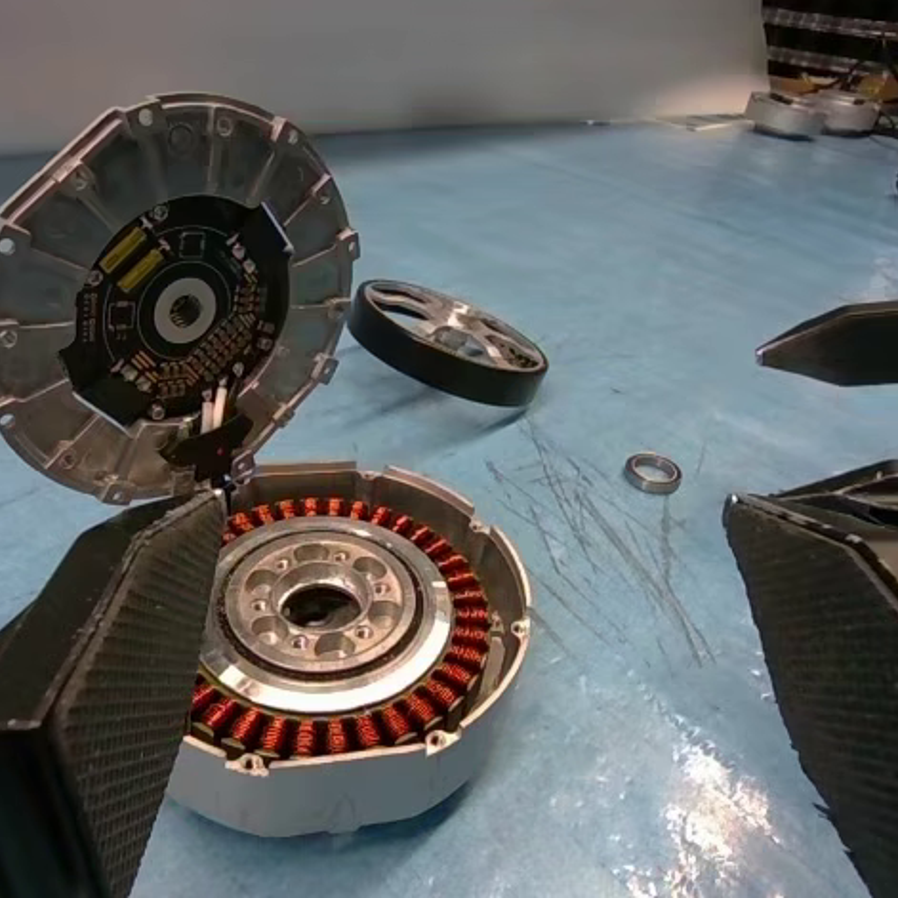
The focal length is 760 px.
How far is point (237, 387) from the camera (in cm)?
18.6
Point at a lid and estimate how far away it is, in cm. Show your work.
Position in the image: (164, 279)
Edge pixels: (25, 458), (301, 132)
Span in pixels = √((301 - 25)² + (458 - 132)²) = 427 px
True span ≈ 9.0 cm
Distance from the camera = focal length · true span / span in pixels = 760 · 9.0 / 427 = 16.0 cm
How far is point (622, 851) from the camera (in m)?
0.157
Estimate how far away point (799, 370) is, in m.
0.248
